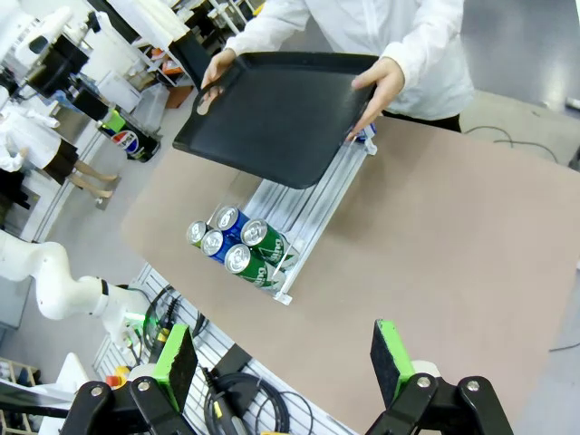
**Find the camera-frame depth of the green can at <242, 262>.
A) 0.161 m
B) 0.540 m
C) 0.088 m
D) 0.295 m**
B)

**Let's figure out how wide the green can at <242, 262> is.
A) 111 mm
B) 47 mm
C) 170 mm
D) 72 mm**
B)

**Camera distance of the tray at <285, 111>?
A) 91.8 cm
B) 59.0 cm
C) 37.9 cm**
B)

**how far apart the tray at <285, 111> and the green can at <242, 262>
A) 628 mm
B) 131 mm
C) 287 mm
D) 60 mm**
C)

